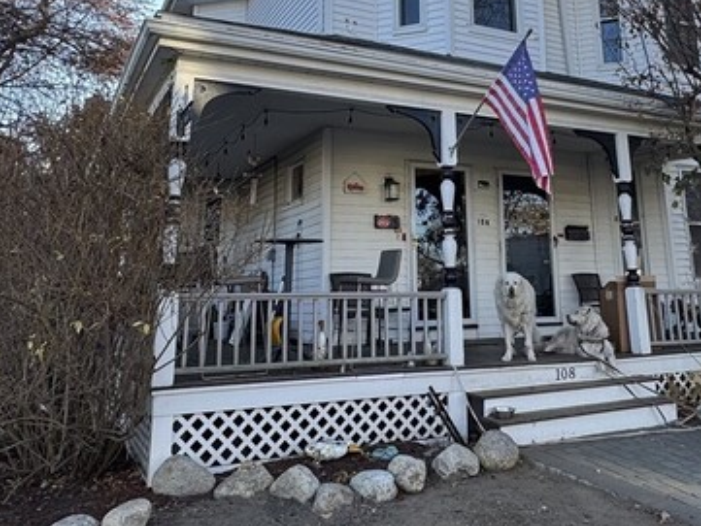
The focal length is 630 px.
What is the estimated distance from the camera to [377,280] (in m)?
6.75

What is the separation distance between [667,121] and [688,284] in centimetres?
304

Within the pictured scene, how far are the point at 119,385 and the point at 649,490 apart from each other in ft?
12.6

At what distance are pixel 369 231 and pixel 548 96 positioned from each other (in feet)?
9.04

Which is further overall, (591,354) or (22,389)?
(591,354)

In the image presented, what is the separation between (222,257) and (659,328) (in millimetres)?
5105

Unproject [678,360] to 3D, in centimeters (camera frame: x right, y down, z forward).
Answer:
(371, 111, 675)

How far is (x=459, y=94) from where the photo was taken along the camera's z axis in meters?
6.43

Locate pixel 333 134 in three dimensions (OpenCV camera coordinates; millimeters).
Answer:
(-186, -1615, 7926)

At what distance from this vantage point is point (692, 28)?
6.34 meters

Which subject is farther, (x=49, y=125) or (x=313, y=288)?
(x=313, y=288)

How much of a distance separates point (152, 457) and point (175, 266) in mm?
1407

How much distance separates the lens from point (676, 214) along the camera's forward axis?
8962mm

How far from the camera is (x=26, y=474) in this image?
5.16m

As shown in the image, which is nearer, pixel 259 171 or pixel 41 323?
pixel 41 323

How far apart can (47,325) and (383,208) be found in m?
4.32

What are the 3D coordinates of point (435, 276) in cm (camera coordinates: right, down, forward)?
(113, 16, 815)

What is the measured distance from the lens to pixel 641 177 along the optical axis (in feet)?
29.6

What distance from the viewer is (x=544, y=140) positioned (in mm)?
5286

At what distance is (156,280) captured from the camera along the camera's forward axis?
491 centimetres

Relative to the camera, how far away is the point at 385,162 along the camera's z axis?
8.09 metres

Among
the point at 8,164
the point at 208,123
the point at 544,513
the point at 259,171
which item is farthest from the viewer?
the point at 259,171

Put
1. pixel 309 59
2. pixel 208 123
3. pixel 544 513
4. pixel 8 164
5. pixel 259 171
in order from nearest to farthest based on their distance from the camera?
pixel 544 513 < pixel 8 164 < pixel 309 59 < pixel 208 123 < pixel 259 171
